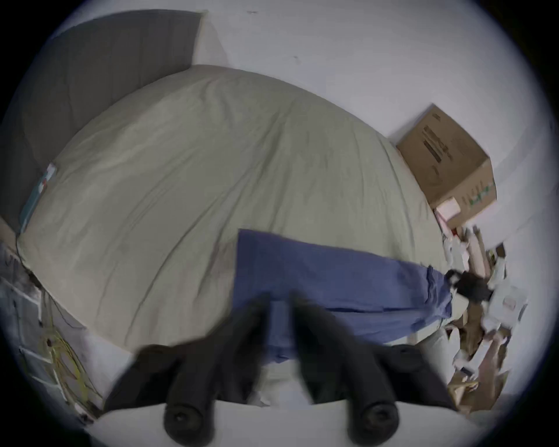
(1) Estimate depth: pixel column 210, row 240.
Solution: 19.1 cm
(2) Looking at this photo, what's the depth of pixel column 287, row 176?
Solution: 29.8 cm
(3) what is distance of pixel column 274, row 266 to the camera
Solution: 20.9 cm
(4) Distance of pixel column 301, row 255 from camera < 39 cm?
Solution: yes
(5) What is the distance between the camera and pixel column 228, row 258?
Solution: 19.0 cm
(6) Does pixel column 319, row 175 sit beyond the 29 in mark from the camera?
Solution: no
